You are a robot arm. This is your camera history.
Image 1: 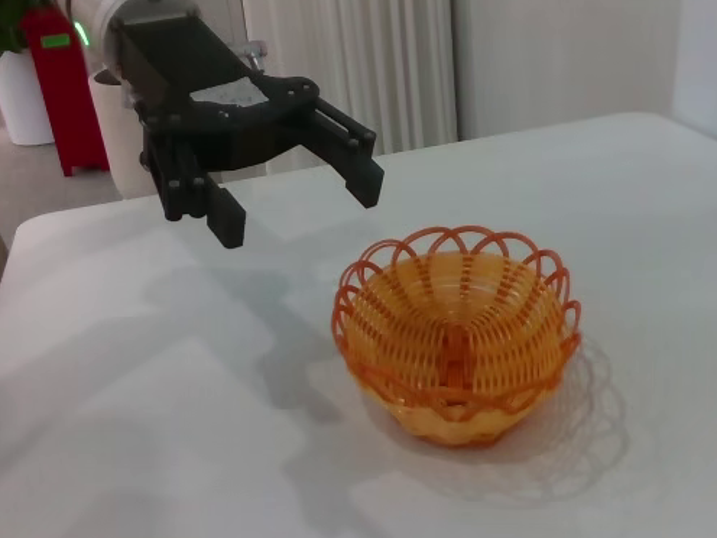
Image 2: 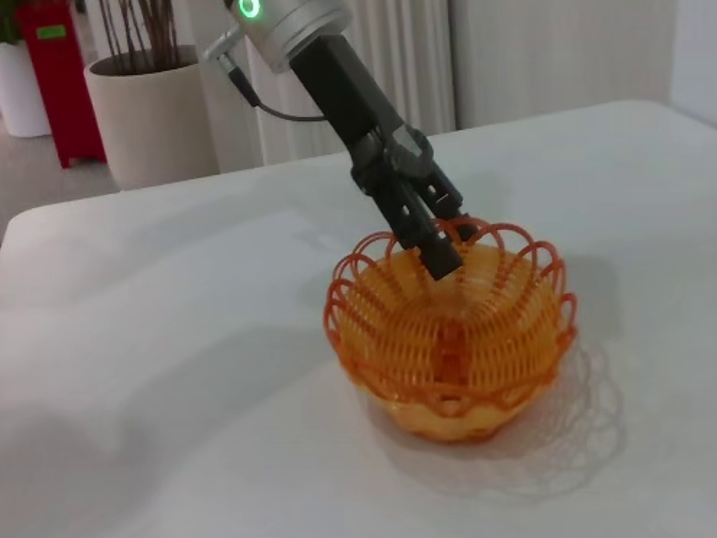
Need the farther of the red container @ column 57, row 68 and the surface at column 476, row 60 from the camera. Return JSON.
{"answer": "red container @ column 57, row 68"}
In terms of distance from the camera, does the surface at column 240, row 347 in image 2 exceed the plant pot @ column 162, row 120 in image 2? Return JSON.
{"answer": false}
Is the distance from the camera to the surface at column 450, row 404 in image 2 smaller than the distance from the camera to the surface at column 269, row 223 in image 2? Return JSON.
{"answer": true}
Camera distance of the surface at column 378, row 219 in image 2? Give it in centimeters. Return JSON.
{"answer_cm": 64.7}
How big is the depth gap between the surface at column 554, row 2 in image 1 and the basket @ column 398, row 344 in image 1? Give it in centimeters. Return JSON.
{"answer_cm": 95.2}
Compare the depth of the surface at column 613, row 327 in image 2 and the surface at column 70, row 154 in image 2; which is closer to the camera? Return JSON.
{"answer": "surface at column 613, row 327 in image 2"}
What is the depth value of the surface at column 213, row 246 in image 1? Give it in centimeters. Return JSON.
{"answer_cm": 65.9}
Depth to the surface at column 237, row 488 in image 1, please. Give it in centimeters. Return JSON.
{"answer_cm": 39.9}
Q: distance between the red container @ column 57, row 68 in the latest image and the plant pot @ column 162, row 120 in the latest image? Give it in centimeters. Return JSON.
{"answer_cm": 113.1}
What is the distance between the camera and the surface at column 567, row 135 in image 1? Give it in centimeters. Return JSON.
{"answer_cm": 80.2}
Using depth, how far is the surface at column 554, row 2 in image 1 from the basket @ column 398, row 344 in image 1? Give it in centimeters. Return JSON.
{"answer_cm": 109.8}
